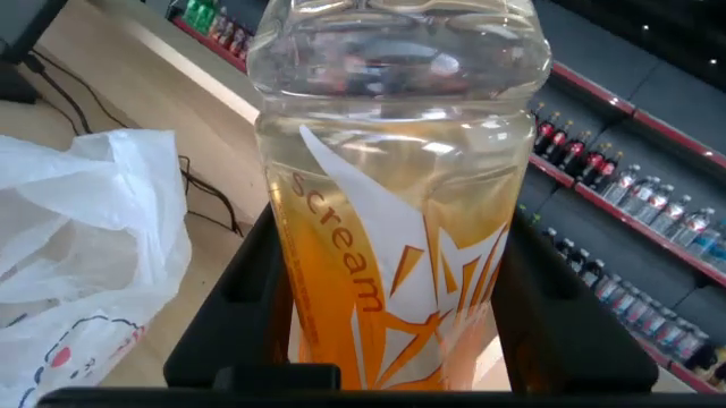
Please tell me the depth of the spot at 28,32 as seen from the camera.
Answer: 34.4 cm
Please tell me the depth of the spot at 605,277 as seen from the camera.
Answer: 164.6 cm
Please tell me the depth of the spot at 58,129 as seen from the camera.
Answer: 46.8 cm
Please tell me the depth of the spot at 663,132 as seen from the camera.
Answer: 169.0 cm
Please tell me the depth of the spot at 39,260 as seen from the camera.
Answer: 26.1 cm
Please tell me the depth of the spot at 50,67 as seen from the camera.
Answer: 58.3 cm
